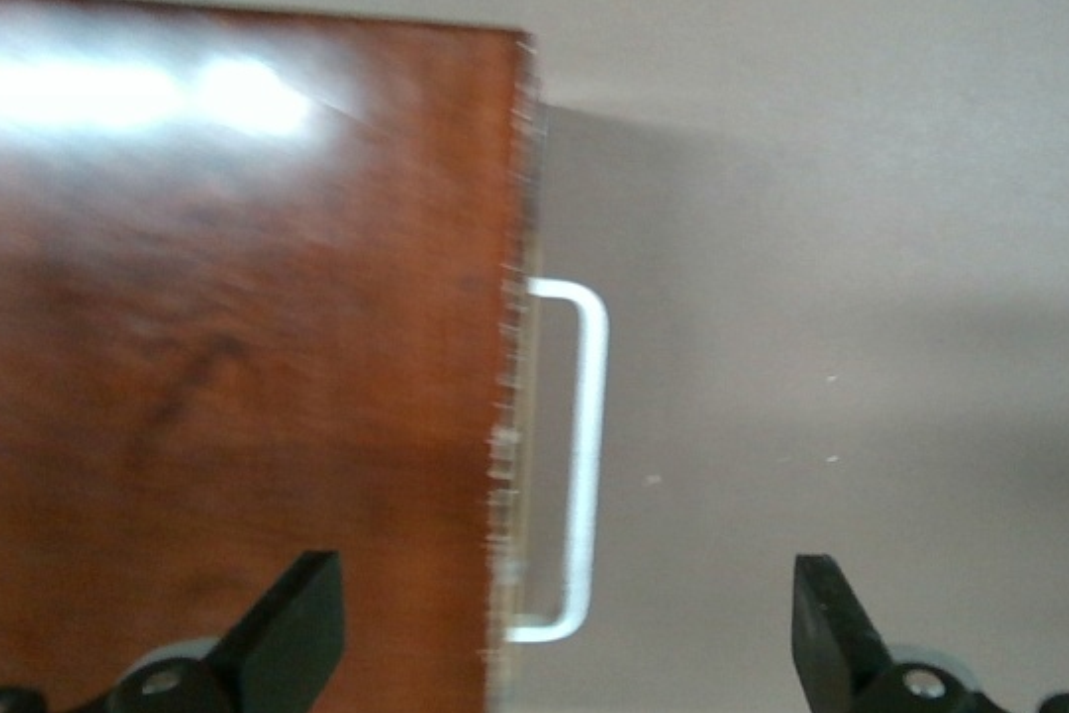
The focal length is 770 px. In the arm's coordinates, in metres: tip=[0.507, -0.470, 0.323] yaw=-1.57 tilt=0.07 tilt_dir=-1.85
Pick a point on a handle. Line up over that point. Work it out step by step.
Handle: at (584, 456)
Going straight down, the gripper lands at: (565, 347)
Gap right in the picture ~ 0.011 m
Gap up in the picture ~ -0.073 m
Picture right, in the arm's axes = (cos(yaw), sin(yaw)) = (cos(-1.57), sin(-1.57)) = (0.001, -1.000)
Picture up, in the arm's axes = (-sin(yaw), cos(yaw)) = (1.000, 0.001)
Move = gap right * picture right + gap up * picture up = 0.011 * (0.001, -1.000) + (-0.073) * (1.000, 0.001) = (-0.073, -0.011) m
New position = tip + move = (0.507, -0.470) + (-0.073, -0.011) = (0.434, -0.481) m
Distance to move = sqrt((-0.073)**2 + (-0.011)**2) = 0.074 m
Lined up before moving (within 0.02 m)? 0.074 >= 0.02, so no
